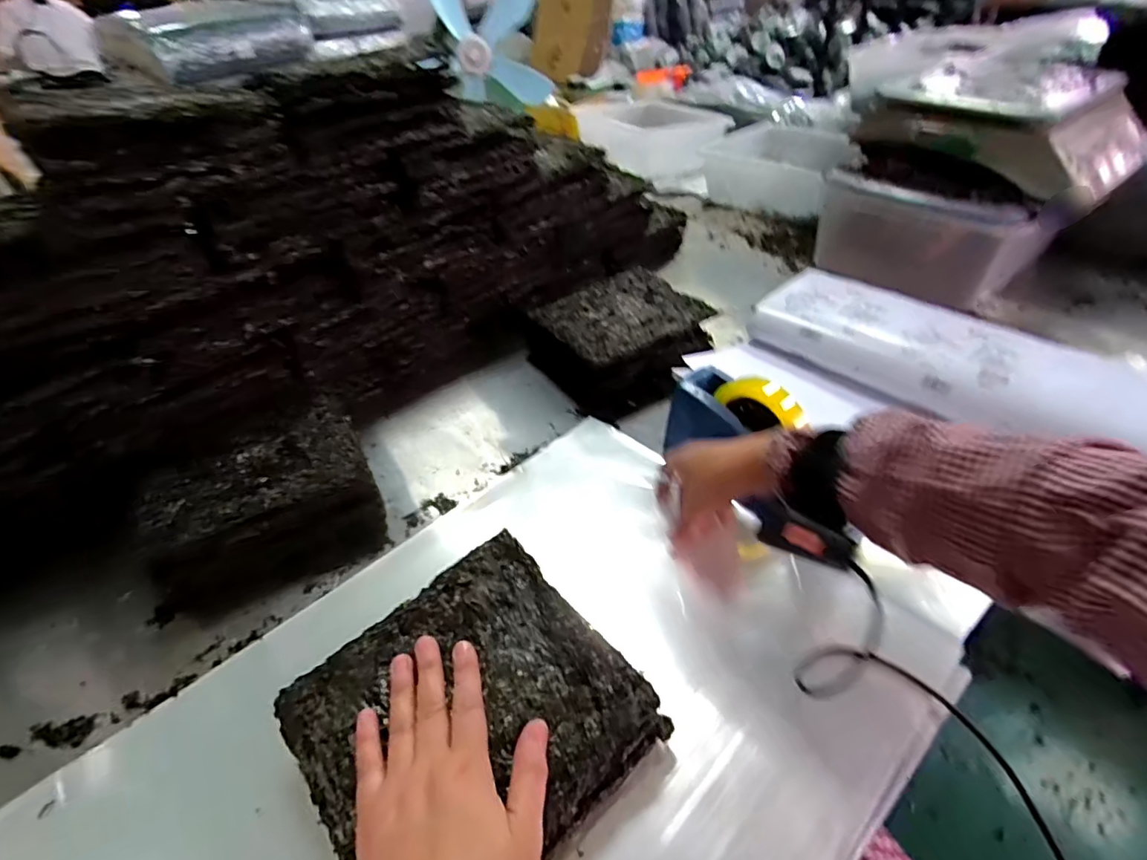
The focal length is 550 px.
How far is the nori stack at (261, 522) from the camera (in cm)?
55.6
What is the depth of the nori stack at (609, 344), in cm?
74.5
